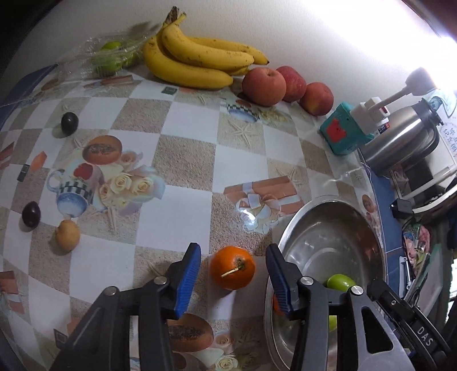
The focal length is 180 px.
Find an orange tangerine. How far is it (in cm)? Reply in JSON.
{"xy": [232, 267], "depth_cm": 12.3}
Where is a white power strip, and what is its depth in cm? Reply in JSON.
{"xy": [365, 117], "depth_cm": 19.3}
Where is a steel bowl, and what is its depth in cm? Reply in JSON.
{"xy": [300, 223], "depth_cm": 16.6}
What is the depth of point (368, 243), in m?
0.207
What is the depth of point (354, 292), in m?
0.062
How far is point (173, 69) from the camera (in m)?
0.197
